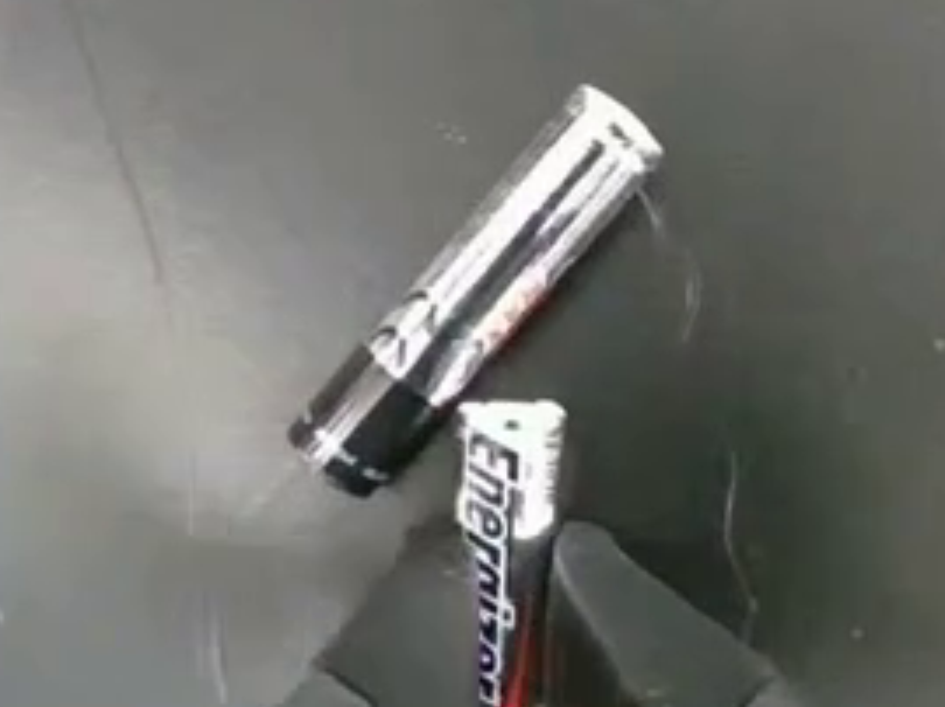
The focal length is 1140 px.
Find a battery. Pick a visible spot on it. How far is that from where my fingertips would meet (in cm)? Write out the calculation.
Where the fingertips would meet: pixel (511, 593), depth ~ 11.0 cm
Battery: pixel (362, 432), depth ~ 10.0 cm
Ahead = object depth - fingertip depth = 10.0 - 11.0 = -1.0 cm
Right of the fingertips ~ -1.4 cm
Down from the fingertips ~ -1.6 cm
Total distance = sqrt(ahead**2 + right**2 + down**2) = sqrt((-1.0)**2 + (-1.4)**2 + (-1.6)**2) = 2.3 cm
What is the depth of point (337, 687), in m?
0.072
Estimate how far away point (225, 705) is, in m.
0.105
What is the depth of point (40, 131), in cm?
10.3
